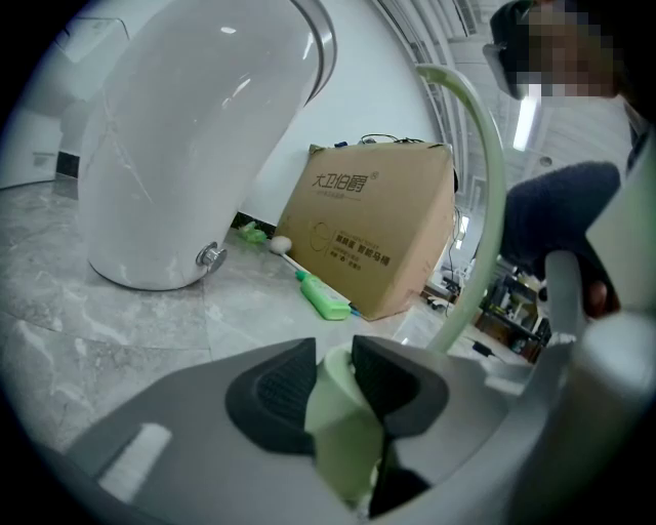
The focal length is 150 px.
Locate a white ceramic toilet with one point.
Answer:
(195,143)

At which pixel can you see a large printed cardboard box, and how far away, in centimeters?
(374,231), 50.3 centimeters

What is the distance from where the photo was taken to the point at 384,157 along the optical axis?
0.520 metres

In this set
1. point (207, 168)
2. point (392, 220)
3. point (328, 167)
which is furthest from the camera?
point (328, 167)

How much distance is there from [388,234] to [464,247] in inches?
168.08

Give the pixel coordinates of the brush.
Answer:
[343, 420]

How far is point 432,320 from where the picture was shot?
836 mm

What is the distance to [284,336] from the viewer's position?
9.32 inches

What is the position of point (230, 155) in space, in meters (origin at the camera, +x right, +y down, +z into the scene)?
(-0.132, -0.136, 0.155)

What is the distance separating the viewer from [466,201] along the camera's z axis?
325.8cm

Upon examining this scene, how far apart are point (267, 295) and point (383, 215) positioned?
42.7cm

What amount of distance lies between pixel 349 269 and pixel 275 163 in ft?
2.532

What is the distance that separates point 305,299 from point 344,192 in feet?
1.531

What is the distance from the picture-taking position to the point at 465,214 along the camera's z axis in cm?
357.4

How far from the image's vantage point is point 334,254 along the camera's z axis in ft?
1.942

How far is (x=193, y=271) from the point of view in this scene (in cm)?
20.7

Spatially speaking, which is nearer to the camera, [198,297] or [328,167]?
[198,297]

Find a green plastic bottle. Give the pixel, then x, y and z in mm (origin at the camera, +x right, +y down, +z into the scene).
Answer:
[324, 298], at (-20, 97, 376)

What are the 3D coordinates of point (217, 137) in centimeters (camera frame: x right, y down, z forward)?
(-13.0, -13.9, 12.3)

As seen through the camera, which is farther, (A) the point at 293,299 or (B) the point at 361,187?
(B) the point at 361,187

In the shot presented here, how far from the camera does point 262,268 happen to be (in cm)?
48.1
